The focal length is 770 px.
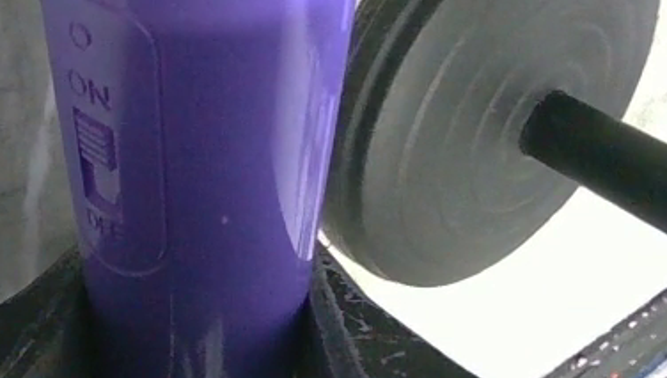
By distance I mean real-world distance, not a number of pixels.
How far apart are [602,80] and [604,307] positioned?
182 mm

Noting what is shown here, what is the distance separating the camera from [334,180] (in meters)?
0.172

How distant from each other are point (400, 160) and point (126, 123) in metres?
0.100

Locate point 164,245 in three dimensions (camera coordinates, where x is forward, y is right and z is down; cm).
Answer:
(9.1, -2.1, 0.7)

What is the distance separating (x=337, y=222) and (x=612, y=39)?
0.271 feet

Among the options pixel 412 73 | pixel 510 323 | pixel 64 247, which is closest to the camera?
pixel 64 247

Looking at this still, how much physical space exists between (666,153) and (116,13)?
137 millimetres

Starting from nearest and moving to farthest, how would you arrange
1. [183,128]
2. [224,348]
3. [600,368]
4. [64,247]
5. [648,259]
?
[183,128], [224,348], [64,247], [648,259], [600,368]

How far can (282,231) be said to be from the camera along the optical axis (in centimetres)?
9.7

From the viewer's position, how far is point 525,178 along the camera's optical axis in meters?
0.206

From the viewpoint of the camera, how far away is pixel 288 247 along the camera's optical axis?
100mm

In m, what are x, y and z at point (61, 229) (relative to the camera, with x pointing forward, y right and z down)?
(0.139, -0.051, 0.008)

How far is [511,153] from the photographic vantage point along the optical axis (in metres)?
0.195

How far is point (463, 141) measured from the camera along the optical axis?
18.1cm

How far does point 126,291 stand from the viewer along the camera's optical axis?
9.9 cm

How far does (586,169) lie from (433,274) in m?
0.050

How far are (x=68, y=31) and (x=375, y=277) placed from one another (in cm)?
15.5

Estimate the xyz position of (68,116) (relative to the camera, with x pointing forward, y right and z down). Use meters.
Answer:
(0.085, -0.031, -0.008)

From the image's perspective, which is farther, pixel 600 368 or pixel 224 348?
pixel 600 368

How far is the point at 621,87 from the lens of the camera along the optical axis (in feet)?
0.710

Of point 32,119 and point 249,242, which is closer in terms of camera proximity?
point 249,242

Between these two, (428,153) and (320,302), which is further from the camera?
(428,153)

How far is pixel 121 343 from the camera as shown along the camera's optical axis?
107 millimetres
